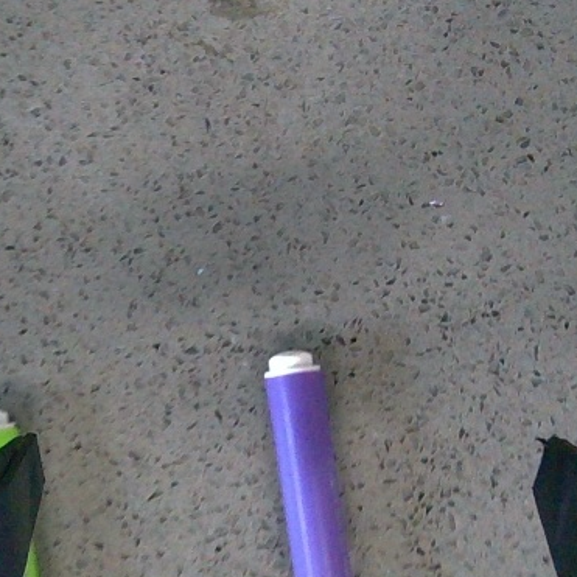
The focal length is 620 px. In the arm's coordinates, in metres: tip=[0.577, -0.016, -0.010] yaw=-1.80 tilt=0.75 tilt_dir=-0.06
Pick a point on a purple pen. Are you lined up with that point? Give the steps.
Purple pen: at (313, 524)
Going straight down, the gripper lands at: (292, 464)
Error right in the picture: about 0.005 m
Error up in the picture: about -0.014 m
Picture right, in the arm's axes = (cos(yaw), sin(yaw)) = (cos(-1.80), sin(-1.80)) = (-0.227, -0.974)
Picture up, in the arm's axes = (-sin(yaw), cos(yaw)) = (0.974, -0.227)
Move = error right * picture right + error up * picture up = 0.005 * (-0.227, -0.974) + (-0.014) * (0.974, -0.227) = (-0.015, -0.002) m
Goal = tip + move = (0.577, -0.016) + (-0.015, -0.002) = (0.562, -0.018) m
Distance to move = sqrt((-0.015)^2 + (-0.002)^2) = 0.015 m
Lined up (within 0.02 m)? 0.015 < 0.02, so yes
